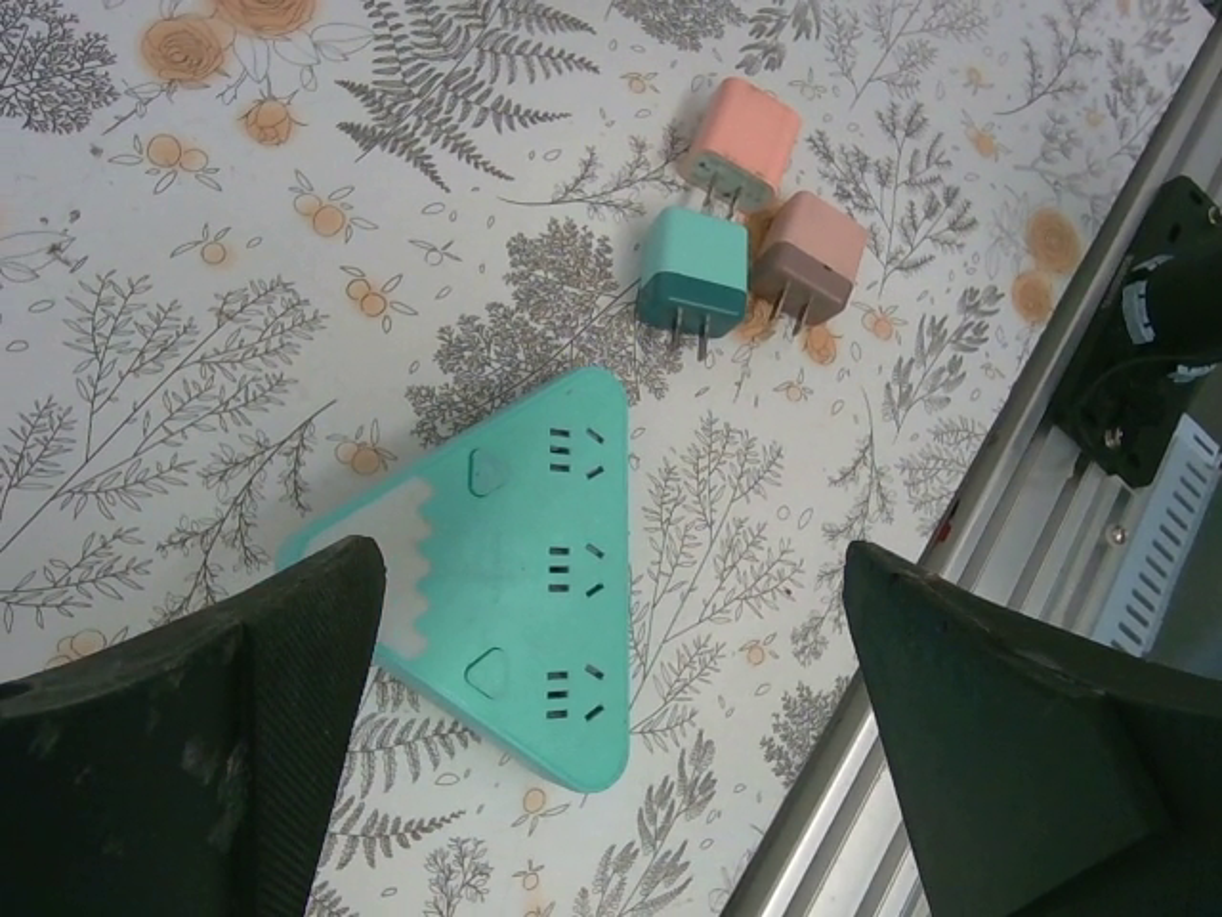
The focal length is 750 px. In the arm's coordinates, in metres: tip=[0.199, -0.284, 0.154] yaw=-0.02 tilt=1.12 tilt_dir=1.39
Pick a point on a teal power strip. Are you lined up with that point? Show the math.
Teal power strip: pixel (503, 530)
Spot straight below the gripper: (513, 583)
Gap right in the picture ≈ -0.004 m
Gap up in the picture ≈ 0.018 m
Picture right, in the arm's axes = (cos(yaw), sin(yaw)) = (cos(-0.02), sin(-0.02)) = (1.000, -0.020)
Picture up, in the arm's axes = (-sin(yaw), cos(yaw)) = (0.020, 1.000)
Move = gap right × picture right + gap up × picture up = -0.004 × (1.000, -0.020) + 0.018 × (0.020, 1.000) = (-0.004, 0.018) m
Goal = tip + move = (0.199, -0.284) + (-0.004, 0.018) = (0.195, -0.266) m
Distance to move = √((-0.004)² + 0.018²) = 0.018 m
Lined up (within 0.02 m)? 0.018 < 0.02, so yes
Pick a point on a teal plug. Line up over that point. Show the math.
Teal plug: pixel (694, 266)
Spot straight below the gripper: (513, 583)
Gap right in the picture ≈ 0.071 m
Gap up in the picture ≈ 0.130 m
Picture right, in the arm's axes = (cos(yaw), sin(yaw)) = (cos(-0.02), sin(-0.02)) = (1.000, -0.020)
Picture up, in the arm's axes = (-sin(yaw), cos(yaw)) = (0.020, 1.000)
Move = gap right × picture right + gap up × picture up = 0.071 × (1.000, -0.020) + 0.130 × (0.020, 1.000) = (0.074, 0.129) m
Goal = tip + move = (0.199, -0.284) + (0.074, 0.129) = (0.273, -0.155) m
Distance to move = √(0.074² + 0.129²) = 0.149 m
Lined up to begin with (within 0.02 m)? 0.149 ≥ 0.02, so no
